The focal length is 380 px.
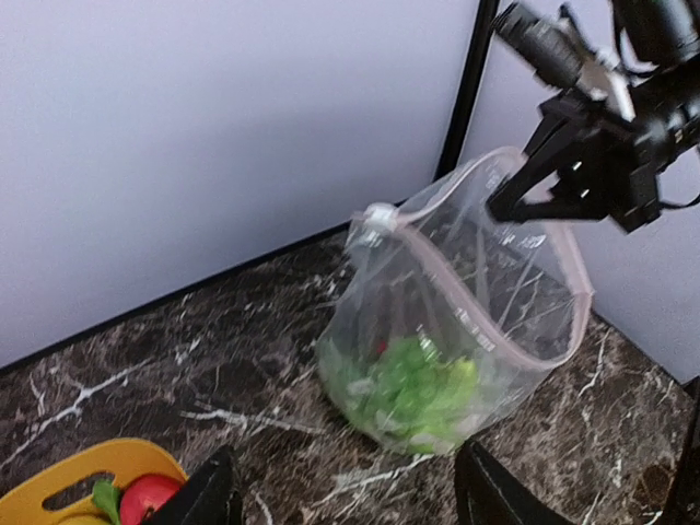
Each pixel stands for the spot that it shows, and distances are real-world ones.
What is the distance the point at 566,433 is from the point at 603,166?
0.386 metres

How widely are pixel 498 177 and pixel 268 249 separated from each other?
0.461 metres

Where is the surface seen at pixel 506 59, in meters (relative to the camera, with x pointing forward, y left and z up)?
(0.621, -0.331, 0.406)

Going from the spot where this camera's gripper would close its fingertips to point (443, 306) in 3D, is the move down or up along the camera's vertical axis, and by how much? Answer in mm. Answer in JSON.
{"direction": "up", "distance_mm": 31}

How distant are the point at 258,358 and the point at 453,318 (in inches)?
12.58

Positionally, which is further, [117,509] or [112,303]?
[112,303]

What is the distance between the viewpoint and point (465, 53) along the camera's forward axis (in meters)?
0.648

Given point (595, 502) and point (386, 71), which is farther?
point (386, 71)

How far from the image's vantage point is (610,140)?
0.173m

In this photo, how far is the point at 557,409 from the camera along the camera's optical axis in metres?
0.431

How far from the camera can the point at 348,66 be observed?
20.04 inches

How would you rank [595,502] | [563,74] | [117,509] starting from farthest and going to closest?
[595,502] → [117,509] → [563,74]

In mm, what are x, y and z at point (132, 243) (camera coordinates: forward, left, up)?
(448, 276, 27)

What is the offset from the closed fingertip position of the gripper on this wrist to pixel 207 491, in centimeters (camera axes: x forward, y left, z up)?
(-2.7, 3.1, 0.6)

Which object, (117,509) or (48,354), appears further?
(48,354)

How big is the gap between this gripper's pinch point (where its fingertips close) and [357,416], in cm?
27.0

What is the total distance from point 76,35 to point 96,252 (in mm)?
268

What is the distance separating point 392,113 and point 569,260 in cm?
47.7

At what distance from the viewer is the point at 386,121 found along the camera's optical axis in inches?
24.84

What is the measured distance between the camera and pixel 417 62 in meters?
0.590

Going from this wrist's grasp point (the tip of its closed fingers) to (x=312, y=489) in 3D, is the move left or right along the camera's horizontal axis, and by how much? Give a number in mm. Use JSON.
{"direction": "left", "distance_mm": 32}

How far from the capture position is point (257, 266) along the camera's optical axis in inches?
22.85

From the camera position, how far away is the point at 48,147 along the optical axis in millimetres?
307

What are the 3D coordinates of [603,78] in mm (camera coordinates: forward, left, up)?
(159, -150, 106)

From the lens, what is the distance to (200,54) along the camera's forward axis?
366mm

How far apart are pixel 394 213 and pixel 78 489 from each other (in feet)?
1.175

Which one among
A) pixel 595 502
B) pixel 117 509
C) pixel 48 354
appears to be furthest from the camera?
pixel 48 354
